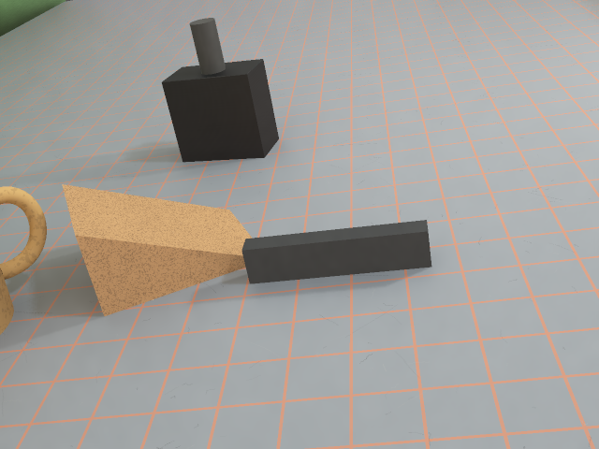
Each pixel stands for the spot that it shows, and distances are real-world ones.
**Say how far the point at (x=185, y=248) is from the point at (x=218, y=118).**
0.192 m

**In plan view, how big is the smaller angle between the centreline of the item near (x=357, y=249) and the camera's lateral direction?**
6 degrees

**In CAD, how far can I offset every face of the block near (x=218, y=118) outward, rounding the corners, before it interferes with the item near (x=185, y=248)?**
0.091 m

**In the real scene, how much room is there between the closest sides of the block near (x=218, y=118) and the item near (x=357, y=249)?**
0.179 m

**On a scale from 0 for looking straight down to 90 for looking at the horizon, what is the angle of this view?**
63 degrees

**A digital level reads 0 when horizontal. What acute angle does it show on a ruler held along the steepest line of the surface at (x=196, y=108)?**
90 degrees

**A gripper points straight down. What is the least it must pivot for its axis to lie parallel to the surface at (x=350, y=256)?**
0 degrees

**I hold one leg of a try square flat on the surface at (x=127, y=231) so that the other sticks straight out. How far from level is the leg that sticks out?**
62 degrees

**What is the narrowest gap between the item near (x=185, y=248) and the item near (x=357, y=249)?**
0.008 m

